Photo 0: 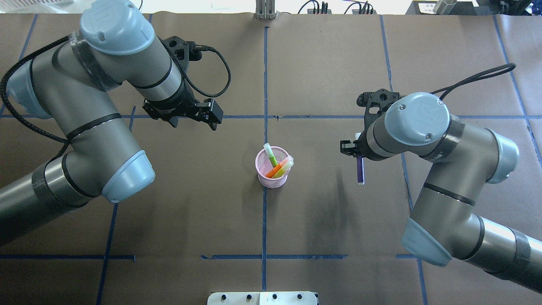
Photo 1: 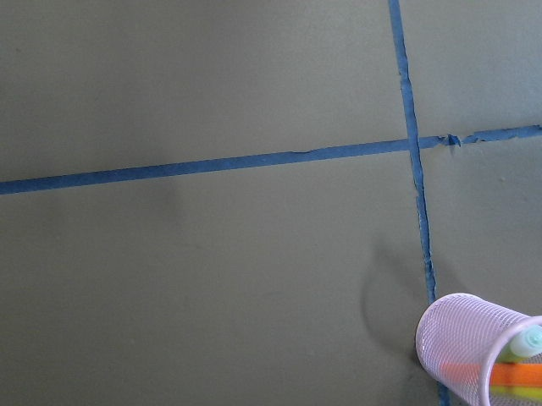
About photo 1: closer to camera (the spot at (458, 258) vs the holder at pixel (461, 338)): the holder at pixel (461, 338)
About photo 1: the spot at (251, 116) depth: 338 mm
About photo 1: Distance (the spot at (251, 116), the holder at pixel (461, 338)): 242 mm
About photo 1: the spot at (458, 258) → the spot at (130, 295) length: 286 mm
